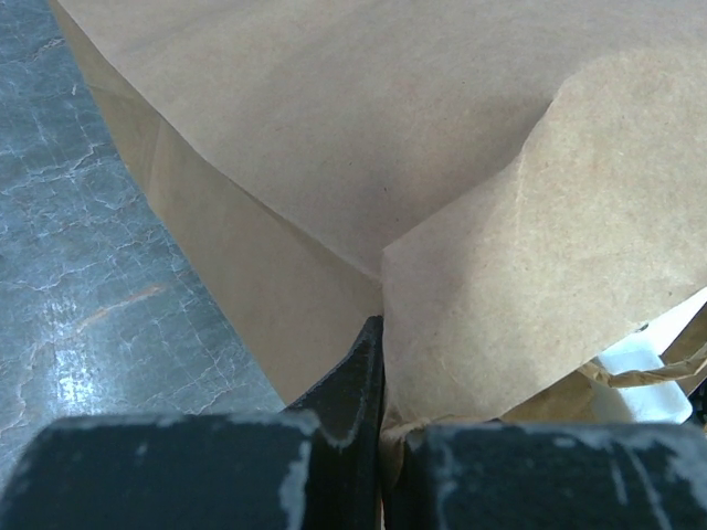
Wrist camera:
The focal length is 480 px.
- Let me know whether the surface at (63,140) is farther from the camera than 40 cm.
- No.
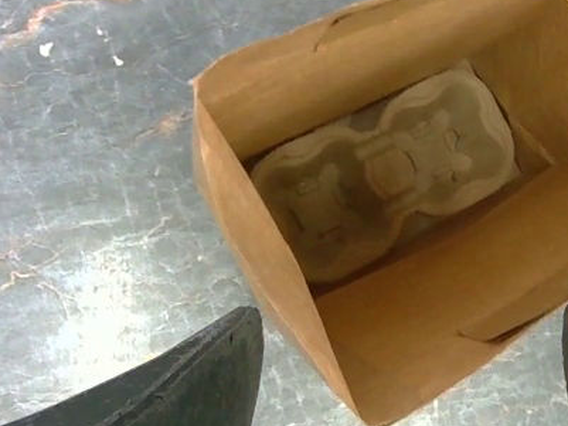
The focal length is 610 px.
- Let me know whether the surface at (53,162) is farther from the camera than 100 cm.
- No.
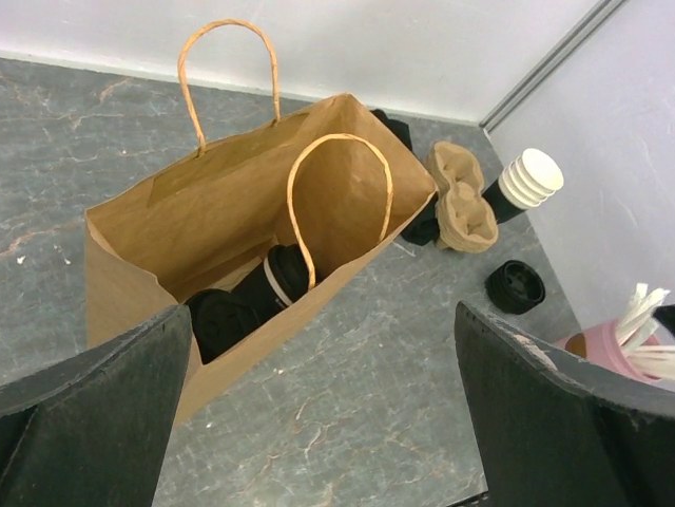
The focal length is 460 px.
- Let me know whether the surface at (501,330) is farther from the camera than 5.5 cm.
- Yes.
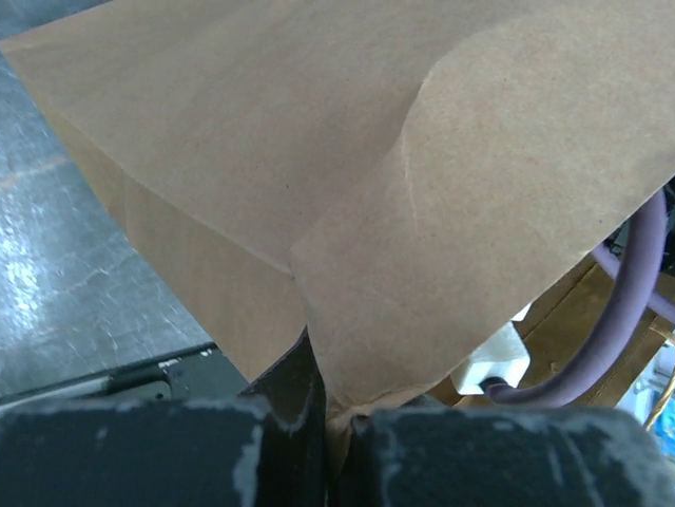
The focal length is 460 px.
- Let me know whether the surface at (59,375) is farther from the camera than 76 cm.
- No.
